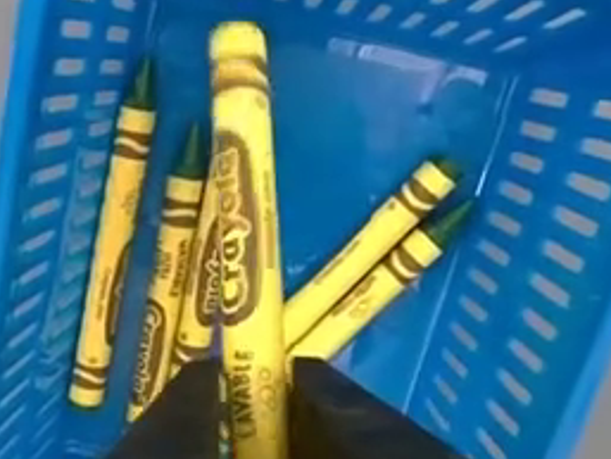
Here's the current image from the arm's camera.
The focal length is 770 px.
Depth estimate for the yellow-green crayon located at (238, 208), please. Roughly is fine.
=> 117 mm
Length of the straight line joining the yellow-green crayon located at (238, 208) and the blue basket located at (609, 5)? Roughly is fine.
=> 69 mm
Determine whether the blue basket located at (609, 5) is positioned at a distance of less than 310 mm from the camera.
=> yes
